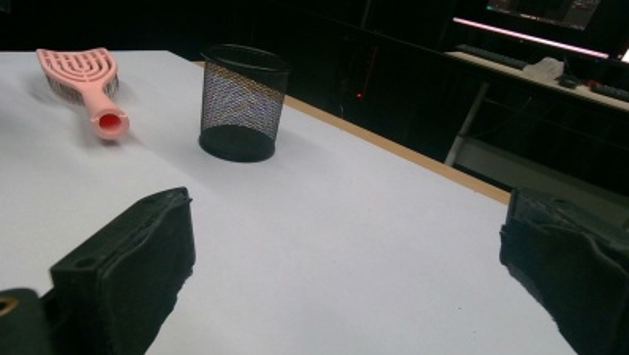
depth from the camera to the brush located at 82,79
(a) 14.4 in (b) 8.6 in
(a) 14.4 in
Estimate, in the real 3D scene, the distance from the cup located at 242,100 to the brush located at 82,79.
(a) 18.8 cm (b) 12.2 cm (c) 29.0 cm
(a) 18.8 cm
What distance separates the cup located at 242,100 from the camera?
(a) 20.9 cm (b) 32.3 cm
(b) 32.3 cm
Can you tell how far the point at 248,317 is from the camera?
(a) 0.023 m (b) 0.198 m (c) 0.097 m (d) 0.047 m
(b) 0.198 m
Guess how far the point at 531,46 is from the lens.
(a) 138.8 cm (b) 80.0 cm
(a) 138.8 cm
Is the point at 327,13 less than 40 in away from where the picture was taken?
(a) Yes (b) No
(b) No
